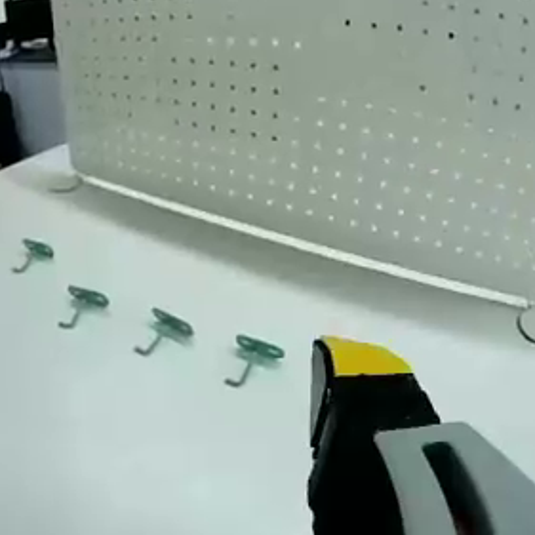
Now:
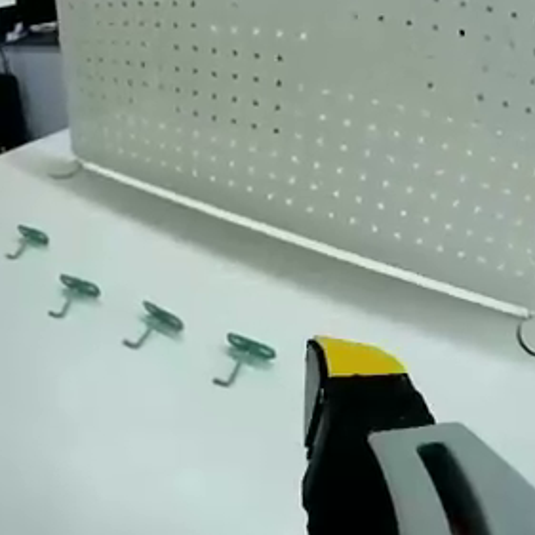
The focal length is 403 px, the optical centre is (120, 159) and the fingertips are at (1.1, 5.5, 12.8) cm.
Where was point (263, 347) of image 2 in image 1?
[271, 347]
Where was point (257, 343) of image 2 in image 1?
[266, 344]
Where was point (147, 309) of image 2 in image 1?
[156, 316]
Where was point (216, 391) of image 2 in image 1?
[226, 392]
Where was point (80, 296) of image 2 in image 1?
[89, 306]
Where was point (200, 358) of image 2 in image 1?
[210, 361]
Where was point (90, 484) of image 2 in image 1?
[107, 490]
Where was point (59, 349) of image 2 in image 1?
[70, 359]
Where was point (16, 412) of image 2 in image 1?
[29, 422]
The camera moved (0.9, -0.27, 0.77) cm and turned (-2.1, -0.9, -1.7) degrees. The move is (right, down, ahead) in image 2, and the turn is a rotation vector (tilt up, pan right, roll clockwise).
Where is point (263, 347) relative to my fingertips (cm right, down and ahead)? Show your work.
In image 1: (271, 347)
Lens distortion: too large to triangulate
Estimated depth ≈ 28.1 cm
Right of the camera ≈ 11.3 cm
Down from the camera ≈ 15.0 cm
Offset = (right, down, depth) - fingertips = (11.3, 15.0, 28.1) - (1.1, 5.5, 12.8) = (10.2, 9.5, 15.3) cm
Is that point where the fingertips would close? no
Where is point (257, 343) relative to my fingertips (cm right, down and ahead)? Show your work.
In image 1: (266, 344)
Lens distortion: too large to triangulate
Estimated depth ≈ 28.2 cm
Right of the camera ≈ 10.9 cm
Down from the camera ≈ 14.6 cm
Offset = (right, down, depth) - fingertips = (10.9, 14.6, 28.2) - (1.1, 5.5, 12.8) = (9.8, 9.1, 15.4) cm
Is that point where the fingertips would close? no
